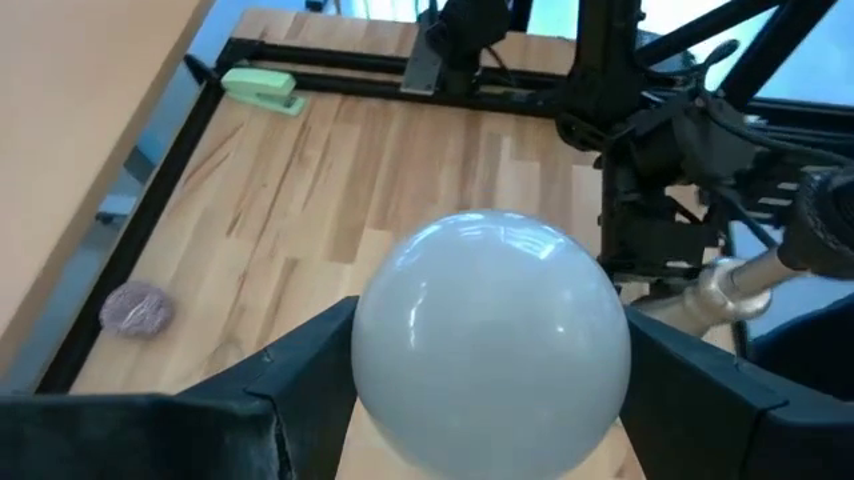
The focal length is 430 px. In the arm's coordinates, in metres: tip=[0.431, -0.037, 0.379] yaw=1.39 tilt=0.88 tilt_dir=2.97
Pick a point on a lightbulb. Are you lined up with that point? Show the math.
Lightbulb: pixel (490, 328)
Where the gripper would land if it went straight down: (470, 318)
Gap right in the image ≈ 0.001 m
Gap up in the image ≈ -0.012 m
Image right, in the arm's axes = (cos(yaw), sin(yaw)) = (cos(1.39), sin(1.39)) = (0.180, 0.984)
Image up, in the arm's axes = (-sin(yaw), cos(yaw)) = (-0.984, 0.180)
Move = gap right · image right + gap up · image up = 0.001 · (0.180, 0.984) + (-0.012) · (-0.984, 0.180) = (0.012, -0.001) m
Target = tip + move = (0.431, -0.037) + (0.012, -0.001) = (0.443, -0.038) m
Length of the move = √(0.012² + (-0.001)²) = 0.012 m
Lined up (within 0.02 m)? 0.012 < 0.02, so yes
